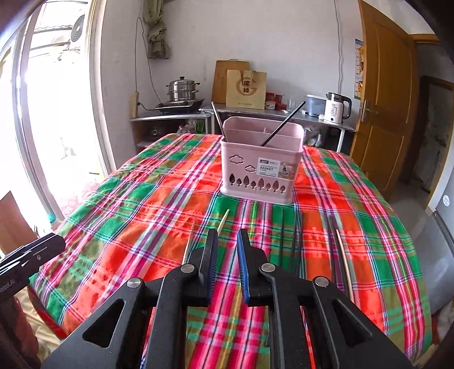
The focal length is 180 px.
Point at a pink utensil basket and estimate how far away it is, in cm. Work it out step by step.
Position in the image: (261, 167)
Edges: (221, 154), (298, 165)
Span in pixels = sqrt((298 - 221)^2 + (165 - 154)^2) = 78 px
Actual span ≈ 13.7 cm
Distance from the camera = focal length * actual span / span in pixels = 180 * 13.7 / 78 = 31.6 cm
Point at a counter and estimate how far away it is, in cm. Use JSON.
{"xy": [178, 117], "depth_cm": 121.0}
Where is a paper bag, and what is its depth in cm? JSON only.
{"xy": [245, 89], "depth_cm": 120.0}
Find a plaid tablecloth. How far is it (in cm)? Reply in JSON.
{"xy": [142, 199], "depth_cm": 32.9}
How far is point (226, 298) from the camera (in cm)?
17.9
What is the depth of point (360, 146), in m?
1.068
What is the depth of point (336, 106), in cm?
95.1
